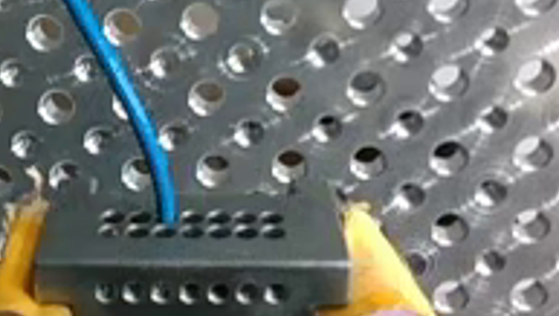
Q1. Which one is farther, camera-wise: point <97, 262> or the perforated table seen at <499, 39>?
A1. perforated table seen at <499, 39>

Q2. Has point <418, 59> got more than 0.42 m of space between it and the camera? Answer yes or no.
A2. No.

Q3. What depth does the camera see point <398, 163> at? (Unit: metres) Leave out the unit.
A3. 0.230

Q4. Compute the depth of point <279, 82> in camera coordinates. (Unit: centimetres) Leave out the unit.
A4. 22.6

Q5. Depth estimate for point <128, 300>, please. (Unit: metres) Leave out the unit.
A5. 0.117

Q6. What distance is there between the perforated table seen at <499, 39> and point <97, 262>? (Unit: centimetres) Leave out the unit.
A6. 13.9

